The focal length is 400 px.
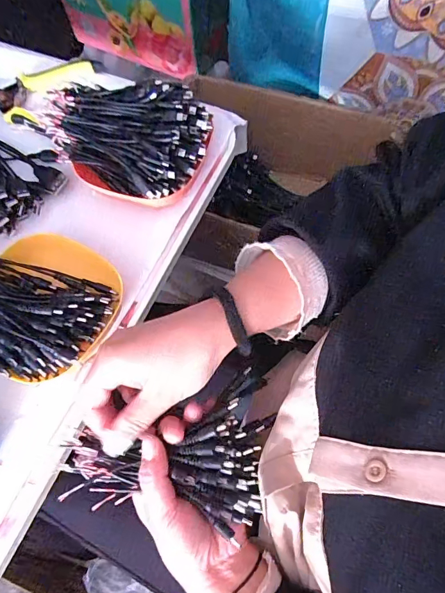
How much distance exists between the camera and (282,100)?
2.495ft

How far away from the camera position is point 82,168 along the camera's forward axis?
0.443 meters

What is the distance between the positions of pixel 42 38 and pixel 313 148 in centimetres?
67.2

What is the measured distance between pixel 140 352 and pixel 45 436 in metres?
0.153

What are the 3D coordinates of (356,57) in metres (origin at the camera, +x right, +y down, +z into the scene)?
(0.204, -0.347, 0.654)

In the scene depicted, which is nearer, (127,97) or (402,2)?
(127,97)

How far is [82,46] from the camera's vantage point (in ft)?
3.358

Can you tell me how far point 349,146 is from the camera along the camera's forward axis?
788mm

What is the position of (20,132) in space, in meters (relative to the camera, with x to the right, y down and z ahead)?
(-0.234, -0.181, 0.506)

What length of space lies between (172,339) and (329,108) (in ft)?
2.044

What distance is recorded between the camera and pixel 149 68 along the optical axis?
38.58 inches

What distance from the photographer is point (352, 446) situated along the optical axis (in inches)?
8.10

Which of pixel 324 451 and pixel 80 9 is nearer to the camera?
pixel 324 451

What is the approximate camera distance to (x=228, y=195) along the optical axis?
708 millimetres

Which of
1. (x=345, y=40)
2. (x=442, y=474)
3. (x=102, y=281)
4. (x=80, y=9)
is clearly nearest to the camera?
(x=442, y=474)

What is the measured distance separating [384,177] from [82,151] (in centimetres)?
29.9

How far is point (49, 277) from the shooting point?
40.0 cm

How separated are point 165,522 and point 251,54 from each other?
0.746 metres

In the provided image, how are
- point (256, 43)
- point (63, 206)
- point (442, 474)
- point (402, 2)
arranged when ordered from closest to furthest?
point (442, 474) < point (63, 206) < point (402, 2) < point (256, 43)

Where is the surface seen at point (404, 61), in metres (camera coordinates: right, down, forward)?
(0.268, -0.329, 0.627)

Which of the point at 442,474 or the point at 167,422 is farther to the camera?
the point at 167,422

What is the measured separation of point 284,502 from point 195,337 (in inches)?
5.50

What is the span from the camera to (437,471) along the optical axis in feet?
0.563
